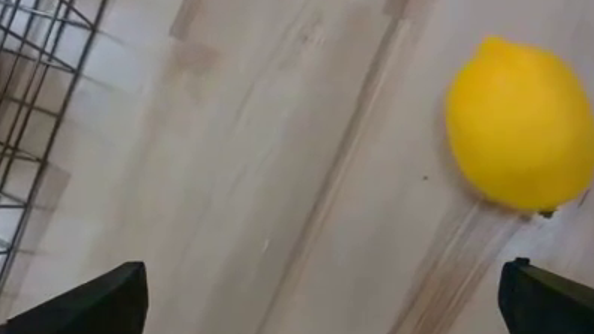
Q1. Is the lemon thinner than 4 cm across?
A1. No.

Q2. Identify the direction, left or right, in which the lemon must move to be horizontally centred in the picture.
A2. Left.

